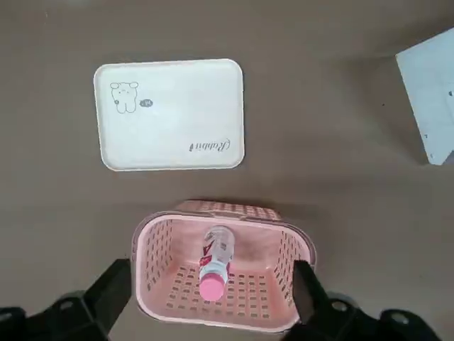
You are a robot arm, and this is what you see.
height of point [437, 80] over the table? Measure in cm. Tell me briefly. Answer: Its height is 8.9 centimeters.
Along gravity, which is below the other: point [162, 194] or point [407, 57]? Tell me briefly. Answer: Point [162, 194] is lower.
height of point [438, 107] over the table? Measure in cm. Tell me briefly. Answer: It's 7.5 centimeters up.
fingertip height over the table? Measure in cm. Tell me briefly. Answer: The tips are 44.4 centimeters up.
